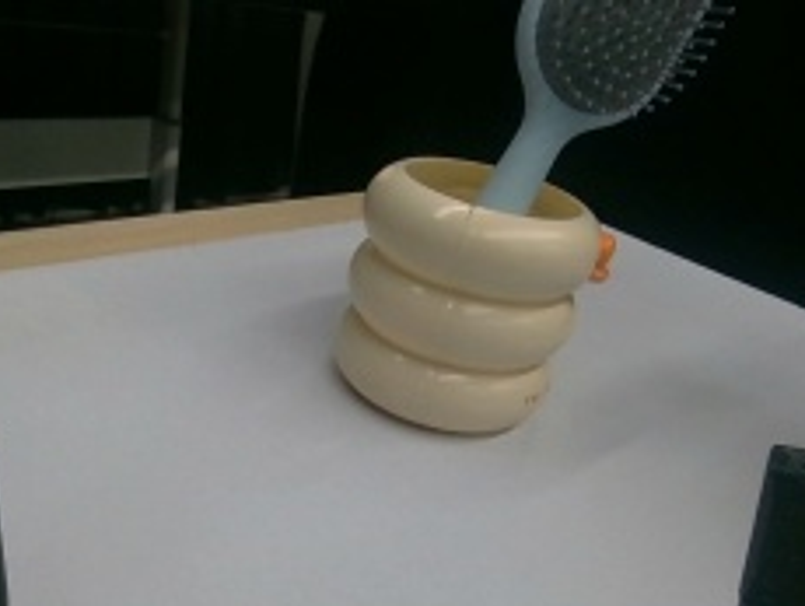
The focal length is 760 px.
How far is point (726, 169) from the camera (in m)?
0.719
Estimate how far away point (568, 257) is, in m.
0.299
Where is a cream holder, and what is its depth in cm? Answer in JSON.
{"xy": [467, 271], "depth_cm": 29.6}
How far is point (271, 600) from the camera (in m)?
0.245
